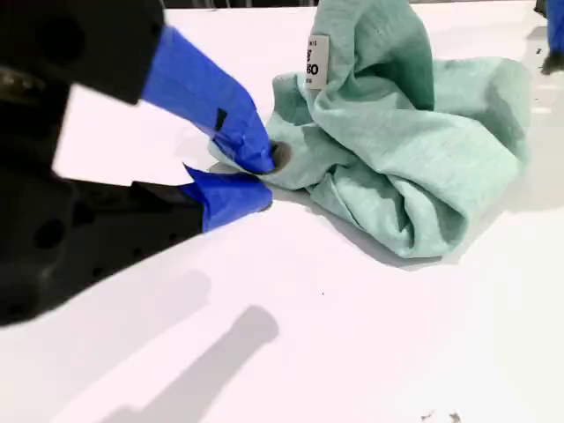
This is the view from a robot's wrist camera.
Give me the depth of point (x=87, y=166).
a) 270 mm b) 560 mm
a
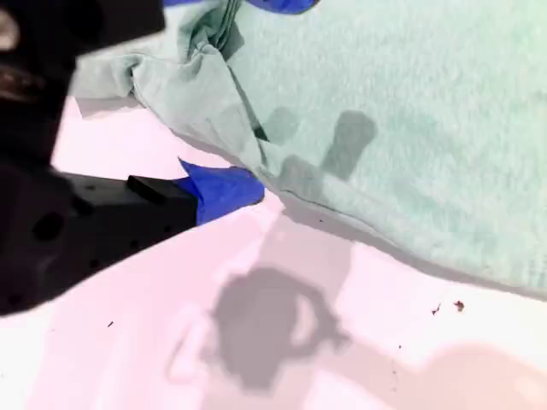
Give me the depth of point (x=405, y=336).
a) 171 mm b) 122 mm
b
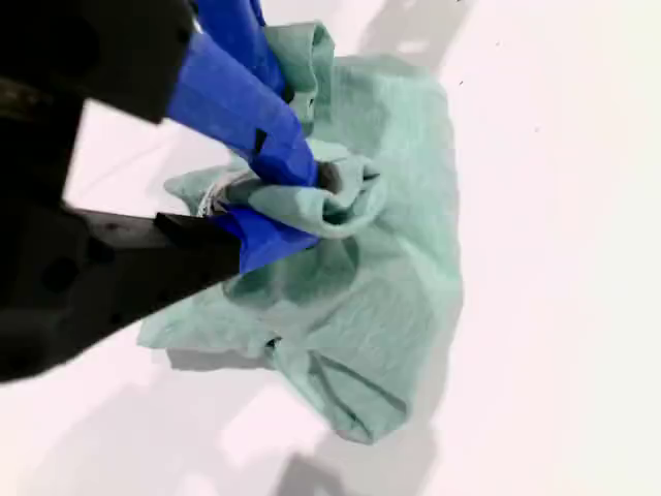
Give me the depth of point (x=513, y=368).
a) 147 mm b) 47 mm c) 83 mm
a
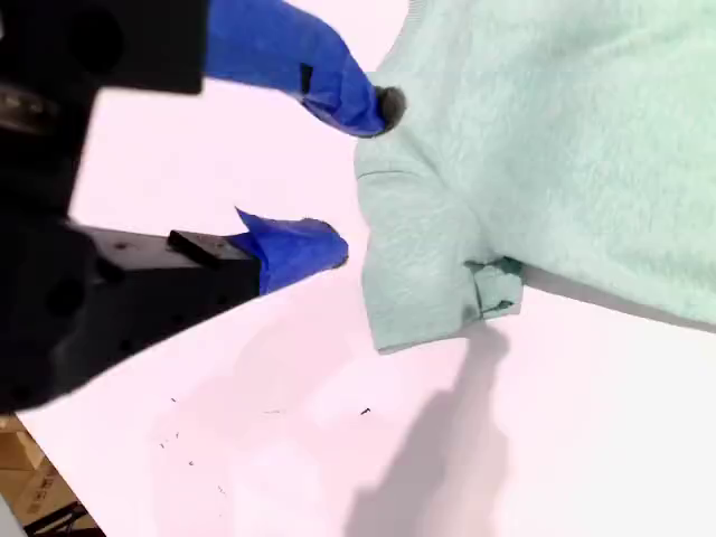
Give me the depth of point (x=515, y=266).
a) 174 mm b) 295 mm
a
